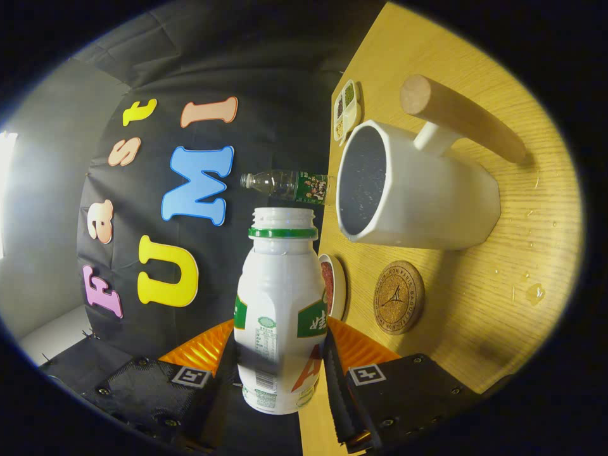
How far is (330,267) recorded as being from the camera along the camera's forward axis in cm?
33.5

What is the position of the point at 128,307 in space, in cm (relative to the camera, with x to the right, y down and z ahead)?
(-85.6, 44.6, 67.1)

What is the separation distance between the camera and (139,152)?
0.72 meters

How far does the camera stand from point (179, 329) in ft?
2.25

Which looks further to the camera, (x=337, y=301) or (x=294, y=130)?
(x=294, y=130)

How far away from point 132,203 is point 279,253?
1.01 meters

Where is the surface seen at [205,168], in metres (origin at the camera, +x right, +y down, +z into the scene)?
(-0.399, -0.290, 0.757)

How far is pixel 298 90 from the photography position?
0.78 metres

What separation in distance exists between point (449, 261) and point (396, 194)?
94 millimetres

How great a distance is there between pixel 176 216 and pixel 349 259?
723 mm

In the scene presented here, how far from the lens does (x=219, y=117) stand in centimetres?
75.6

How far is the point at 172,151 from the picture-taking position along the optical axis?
74.0cm

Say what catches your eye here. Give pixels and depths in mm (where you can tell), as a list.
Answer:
- table (512,297)
- white cup (417,190): 73 mm
- juice bottle (280,304): 92 mm
- cork coaster (398,297): 171 mm

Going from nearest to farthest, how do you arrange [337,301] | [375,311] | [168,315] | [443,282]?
[443,282] < [375,311] < [337,301] < [168,315]

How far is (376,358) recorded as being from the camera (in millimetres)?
79

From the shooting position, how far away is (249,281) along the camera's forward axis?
0.10m

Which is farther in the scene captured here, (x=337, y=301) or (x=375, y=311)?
(x=337, y=301)

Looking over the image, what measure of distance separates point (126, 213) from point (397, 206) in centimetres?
108.1
